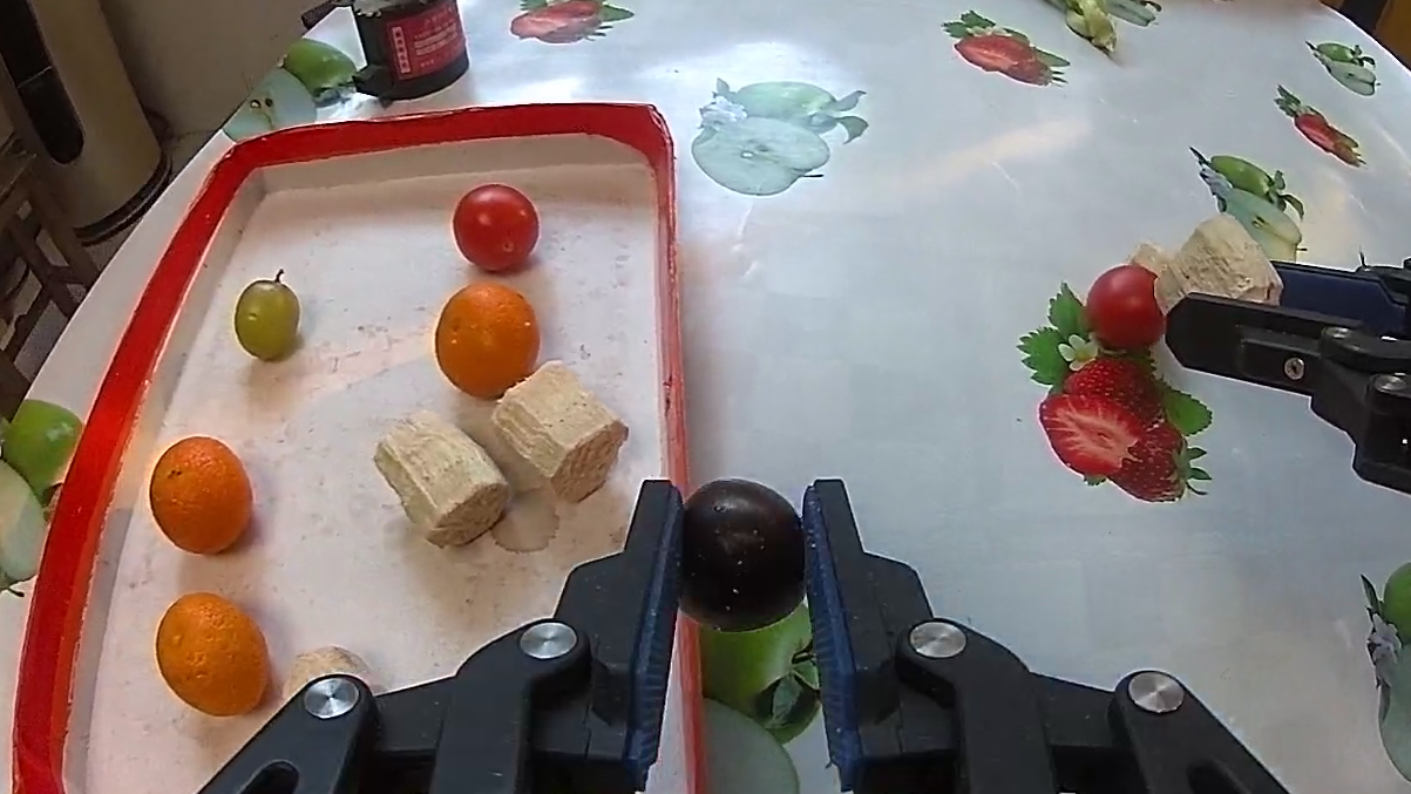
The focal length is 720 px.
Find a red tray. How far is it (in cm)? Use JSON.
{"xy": [671, 298], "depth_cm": 22.8}
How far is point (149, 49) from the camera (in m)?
1.387
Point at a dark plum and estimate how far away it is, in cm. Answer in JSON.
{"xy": [741, 564], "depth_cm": 10.7}
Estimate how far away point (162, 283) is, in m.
0.217
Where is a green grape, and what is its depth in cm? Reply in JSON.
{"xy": [266, 318], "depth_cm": 21.8}
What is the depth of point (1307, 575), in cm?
18.4
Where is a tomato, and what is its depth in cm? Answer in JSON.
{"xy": [495, 224], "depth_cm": 24.4}
